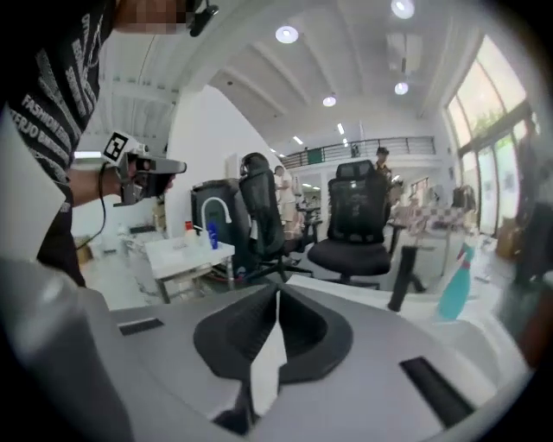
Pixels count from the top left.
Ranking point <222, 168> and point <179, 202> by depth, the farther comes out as point <222, 168>.
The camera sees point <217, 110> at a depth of 2.14 m.
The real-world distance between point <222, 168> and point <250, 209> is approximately 2.00 m.
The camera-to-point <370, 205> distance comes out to 0.94 m.
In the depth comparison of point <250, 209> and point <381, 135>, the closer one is point <250, 209>.
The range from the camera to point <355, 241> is 1.02 m.
